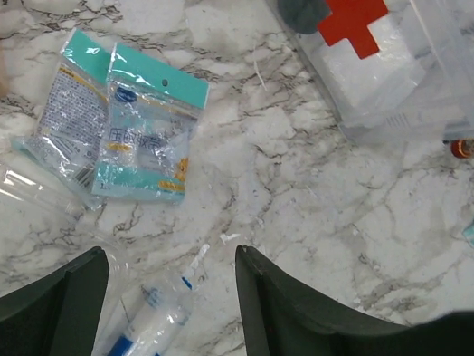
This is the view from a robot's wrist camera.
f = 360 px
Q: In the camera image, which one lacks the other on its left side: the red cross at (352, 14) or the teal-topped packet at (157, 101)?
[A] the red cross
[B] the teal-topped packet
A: B
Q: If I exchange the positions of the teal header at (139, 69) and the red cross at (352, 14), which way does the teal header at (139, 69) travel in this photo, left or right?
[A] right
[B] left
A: A
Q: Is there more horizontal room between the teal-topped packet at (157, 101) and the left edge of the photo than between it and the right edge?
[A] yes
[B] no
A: B
